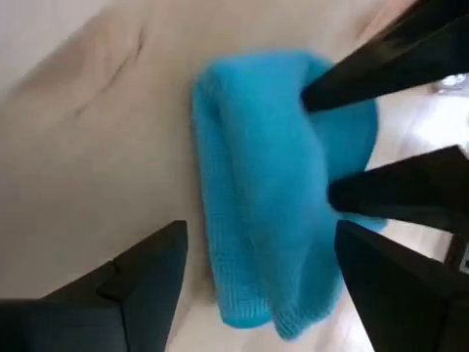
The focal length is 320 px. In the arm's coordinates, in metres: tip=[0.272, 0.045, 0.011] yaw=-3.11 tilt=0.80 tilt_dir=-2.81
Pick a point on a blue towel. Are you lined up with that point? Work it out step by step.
Blue towel: pixel (275, 151)
Where the gripper would land if it went straight down: (267, 231)
Error right in the picture ≈ 0.004 m
Error up in the picture ≈ 0.027 m
Picture right, in the arm's axes = (cos(yaw), sin(yaw)) = (cos(-3.11), sin(-3.11)) = (-1.000, -0.032)
Picture up, in the arm's axes = (-sin(yaw), cos(yaw)) = (0.032, -1.000)
Move = error right × picture right + error up × picture up = 0.004 × (-1.000, -0.032) + 0.027 × (0.032, -1.000) = (-0.003, -0.027) m
New position = tip + move = (0.272, 0.045) + (-0.003, -0.027) = (0.269, 0.018) m
Length of the move = √((-0.003)² + (-0.027)²) = 0.027 m
Lined up (within 0.02 m)? 0.027 ≥ 0.02, so no
